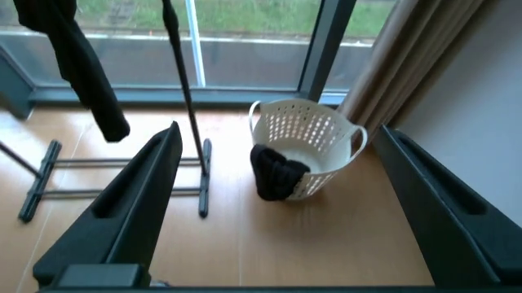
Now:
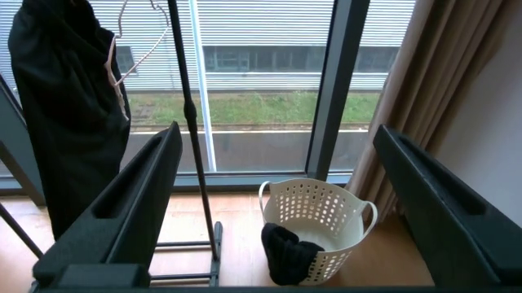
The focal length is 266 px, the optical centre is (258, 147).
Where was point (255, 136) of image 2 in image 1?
[247, 49]
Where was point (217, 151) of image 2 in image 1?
[205, 63]
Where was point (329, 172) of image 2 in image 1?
[323, 92]
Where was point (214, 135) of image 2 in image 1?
[201, 43]
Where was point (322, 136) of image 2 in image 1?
[320, 52]
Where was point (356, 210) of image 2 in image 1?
[346, 134]
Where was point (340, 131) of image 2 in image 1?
[339, 47]
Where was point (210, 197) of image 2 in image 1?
[197, 114]
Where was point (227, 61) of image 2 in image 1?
out of view
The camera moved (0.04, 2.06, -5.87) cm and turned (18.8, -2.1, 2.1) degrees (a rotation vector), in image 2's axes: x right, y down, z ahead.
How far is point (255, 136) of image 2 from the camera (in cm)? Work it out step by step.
Same point in image 1: (247, 49)
Lens distortion: small
Corrected for the turn = (247, 49) rotated by (-18.8, 2.1, -2.1) degrees = (255, 141)
Shift in y = 141 - 136 = 5 px, too small to triangulate
Depth by eye ≈ 138.7 cm
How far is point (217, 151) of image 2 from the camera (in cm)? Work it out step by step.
Same point in image 1: (205, 63)
Lens distortion: small
Corrected for the turn = (205, 63) rotated by (-18.8, 2.1, -2.1) degrees = (216, 155)
Shift in y = 155 - 151 = 4 px, too small to triangulate
Depth by eye ≈ 142.9 cm
